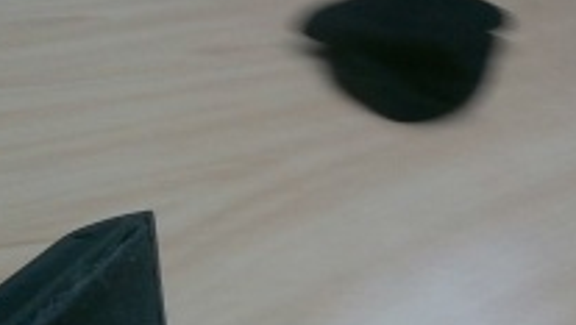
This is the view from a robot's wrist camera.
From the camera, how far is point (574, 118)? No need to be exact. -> It's 26 cm away.
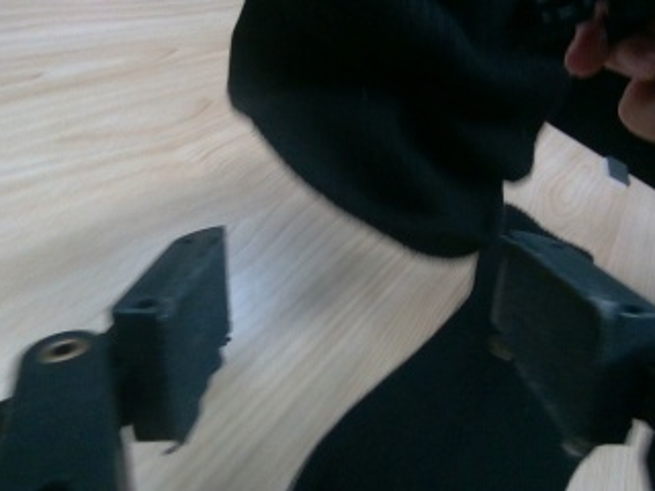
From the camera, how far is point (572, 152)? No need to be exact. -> It's 44 cm away.
